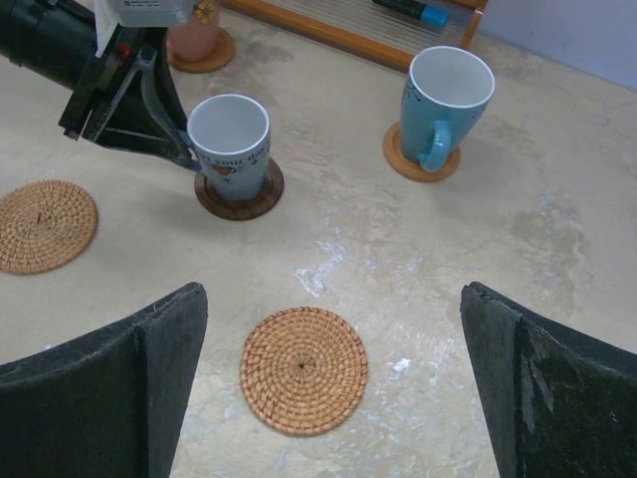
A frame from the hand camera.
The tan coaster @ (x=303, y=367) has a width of 105 mm.
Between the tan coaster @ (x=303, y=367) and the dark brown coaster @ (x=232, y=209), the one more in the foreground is the tan coaster.
